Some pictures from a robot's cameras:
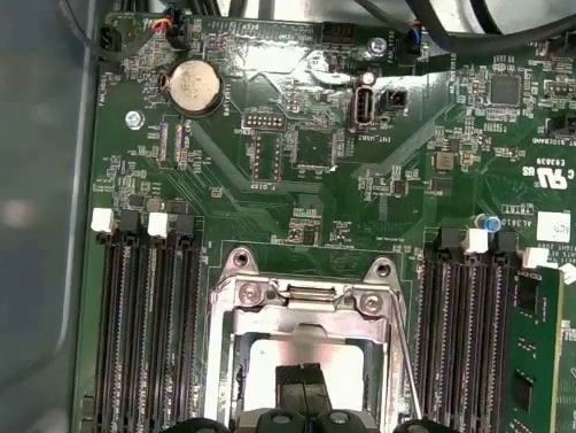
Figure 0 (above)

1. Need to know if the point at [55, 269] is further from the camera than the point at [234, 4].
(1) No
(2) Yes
1
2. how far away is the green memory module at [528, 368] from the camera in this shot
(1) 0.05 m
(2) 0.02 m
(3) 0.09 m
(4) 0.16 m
4
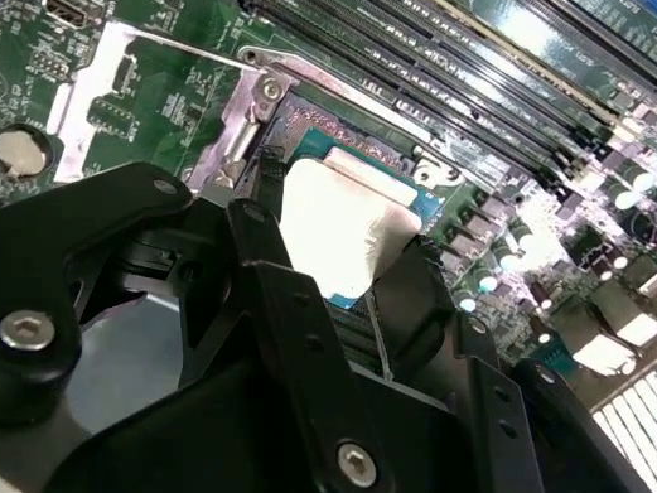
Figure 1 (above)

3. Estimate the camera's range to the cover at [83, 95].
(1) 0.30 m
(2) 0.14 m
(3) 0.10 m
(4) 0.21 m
2
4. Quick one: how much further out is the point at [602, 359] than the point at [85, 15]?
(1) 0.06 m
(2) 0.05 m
1
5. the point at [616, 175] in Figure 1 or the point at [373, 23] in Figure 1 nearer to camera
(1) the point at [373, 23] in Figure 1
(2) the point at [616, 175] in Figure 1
1
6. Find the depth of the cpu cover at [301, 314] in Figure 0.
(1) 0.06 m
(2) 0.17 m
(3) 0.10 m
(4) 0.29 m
2
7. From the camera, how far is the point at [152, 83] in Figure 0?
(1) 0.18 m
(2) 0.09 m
1
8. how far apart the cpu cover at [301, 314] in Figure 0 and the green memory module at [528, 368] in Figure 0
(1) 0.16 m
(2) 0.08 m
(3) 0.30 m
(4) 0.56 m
2
